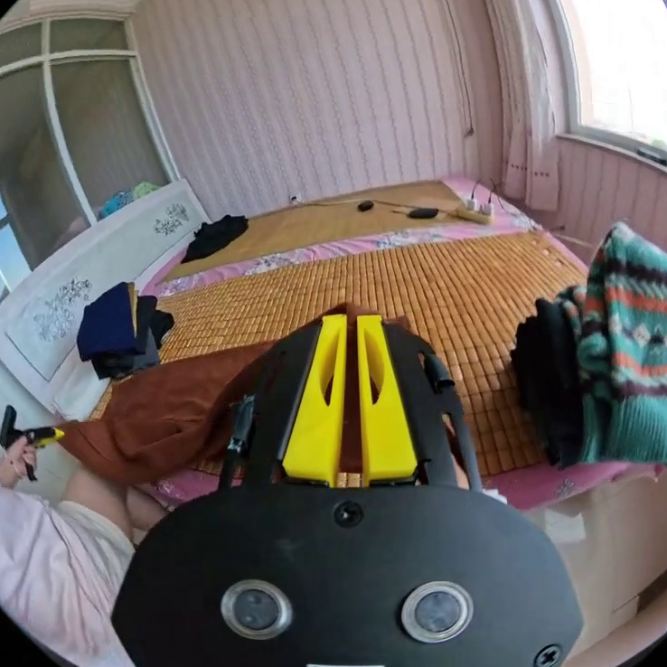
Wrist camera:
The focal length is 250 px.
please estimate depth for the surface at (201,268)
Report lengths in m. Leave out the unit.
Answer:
1.4
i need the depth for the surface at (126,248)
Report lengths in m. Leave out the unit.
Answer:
1.3
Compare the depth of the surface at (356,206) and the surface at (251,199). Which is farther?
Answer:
surface at (251,199)
